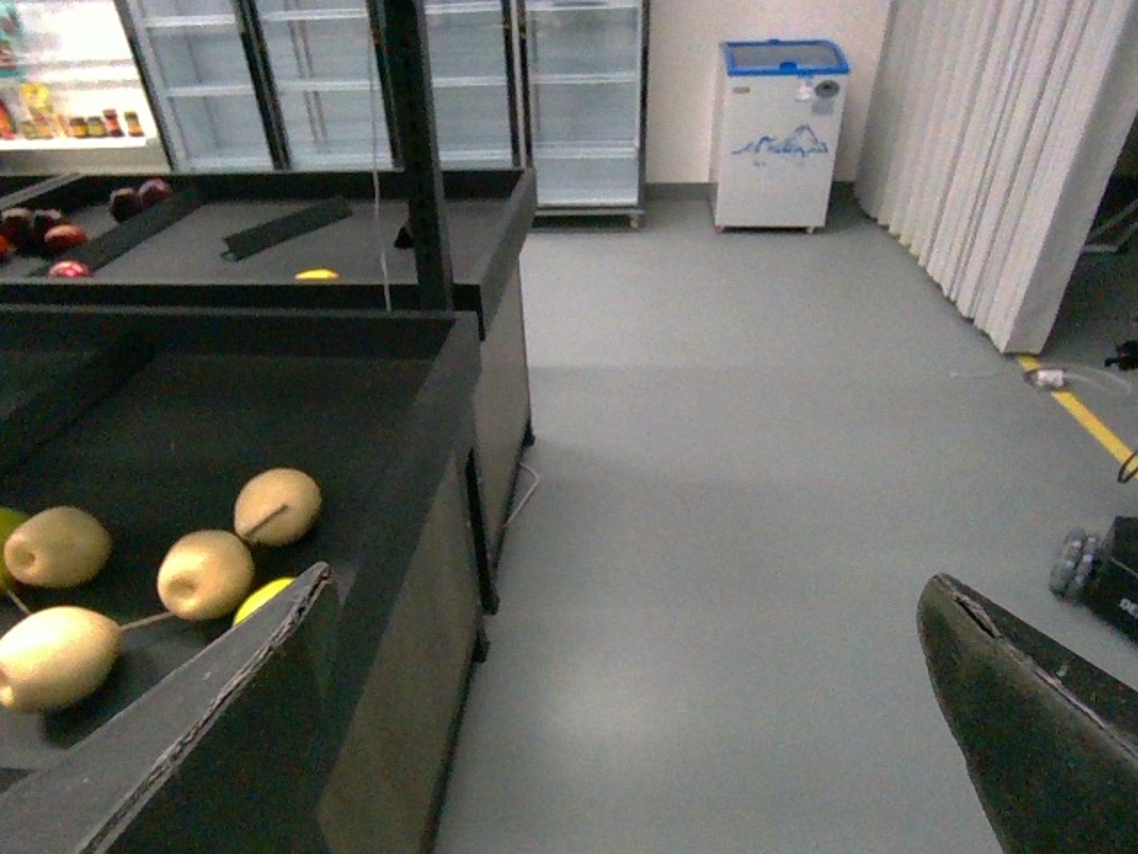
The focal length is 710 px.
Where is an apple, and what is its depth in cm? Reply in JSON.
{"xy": [207, 568], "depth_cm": 66.0}
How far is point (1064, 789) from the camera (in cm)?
7.5
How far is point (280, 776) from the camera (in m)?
0.084
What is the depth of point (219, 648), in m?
0.080
